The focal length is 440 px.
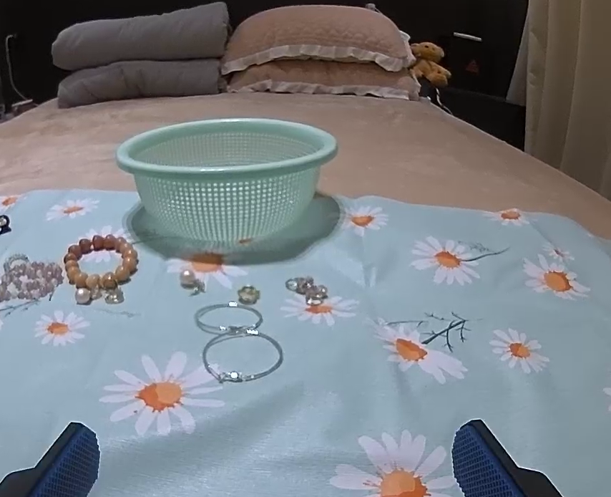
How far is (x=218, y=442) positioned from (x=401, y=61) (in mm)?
1498

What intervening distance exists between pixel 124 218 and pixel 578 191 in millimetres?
710

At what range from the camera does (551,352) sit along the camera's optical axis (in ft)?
0.839

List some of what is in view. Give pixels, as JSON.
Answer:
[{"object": "mint green mesh basket", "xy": [227, 185]}, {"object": "brown bead bracelet", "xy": [100, 261]}, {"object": "pale purple bead bracelet", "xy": [28, 279]}]

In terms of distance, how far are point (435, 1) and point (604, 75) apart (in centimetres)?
86.6

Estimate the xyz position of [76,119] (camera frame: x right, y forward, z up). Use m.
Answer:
(-0.603, 1.040, 0.366)

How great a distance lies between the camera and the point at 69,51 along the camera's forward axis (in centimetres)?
130.0

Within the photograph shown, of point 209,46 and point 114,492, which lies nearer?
point 114,492

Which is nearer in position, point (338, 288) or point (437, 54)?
point (338, 288)

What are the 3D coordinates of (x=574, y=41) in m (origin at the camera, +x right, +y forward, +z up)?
(0.993, 1.273, 0.787)

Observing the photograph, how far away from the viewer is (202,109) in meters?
1.064

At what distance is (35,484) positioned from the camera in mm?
66

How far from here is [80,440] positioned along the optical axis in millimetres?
89

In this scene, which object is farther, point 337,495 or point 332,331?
point 332,331

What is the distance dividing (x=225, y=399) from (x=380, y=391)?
8.2cm

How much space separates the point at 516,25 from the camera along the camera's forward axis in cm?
175.9

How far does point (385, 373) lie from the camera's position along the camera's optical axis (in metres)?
0.237

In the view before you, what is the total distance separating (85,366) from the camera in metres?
0.226
